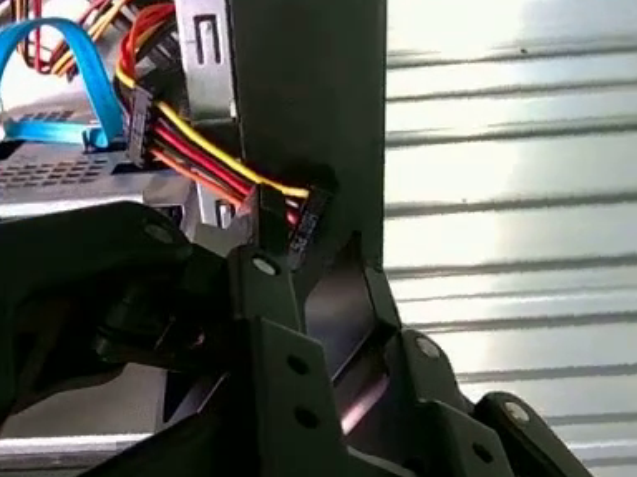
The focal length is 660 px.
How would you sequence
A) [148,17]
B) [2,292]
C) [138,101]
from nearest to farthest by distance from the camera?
[2,292], [138,101], [148,17]

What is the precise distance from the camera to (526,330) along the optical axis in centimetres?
41.1

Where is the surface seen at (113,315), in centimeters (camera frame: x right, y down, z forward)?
(-3.4, 1.3, 10.7)

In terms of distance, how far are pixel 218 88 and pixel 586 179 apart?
26.5 cm

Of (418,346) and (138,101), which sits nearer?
(418,346)

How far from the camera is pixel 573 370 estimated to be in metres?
0.427

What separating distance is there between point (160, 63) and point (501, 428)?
0.122 metres

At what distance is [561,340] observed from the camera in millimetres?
416

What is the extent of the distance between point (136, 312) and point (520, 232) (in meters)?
0.308

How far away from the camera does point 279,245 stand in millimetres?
142

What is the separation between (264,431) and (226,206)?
106mm

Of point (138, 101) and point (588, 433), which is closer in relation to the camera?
point (138, 101)

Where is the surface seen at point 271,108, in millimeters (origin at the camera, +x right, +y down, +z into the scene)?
(-12, -32, 163)

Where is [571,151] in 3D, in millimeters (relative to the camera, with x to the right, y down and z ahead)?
(132, -45, 362)

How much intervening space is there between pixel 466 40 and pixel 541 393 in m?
0.232

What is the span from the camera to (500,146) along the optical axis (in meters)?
0.359

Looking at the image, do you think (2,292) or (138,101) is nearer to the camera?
(2,292)

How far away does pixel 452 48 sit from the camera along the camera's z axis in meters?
0.334

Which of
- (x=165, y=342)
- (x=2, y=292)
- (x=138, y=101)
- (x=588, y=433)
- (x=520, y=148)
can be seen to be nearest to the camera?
(x=2, y=292)

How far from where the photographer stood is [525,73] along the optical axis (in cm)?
34.3

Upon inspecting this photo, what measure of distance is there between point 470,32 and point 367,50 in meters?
0.192

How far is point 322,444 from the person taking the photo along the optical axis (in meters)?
0.081

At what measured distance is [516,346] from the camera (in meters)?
0.416
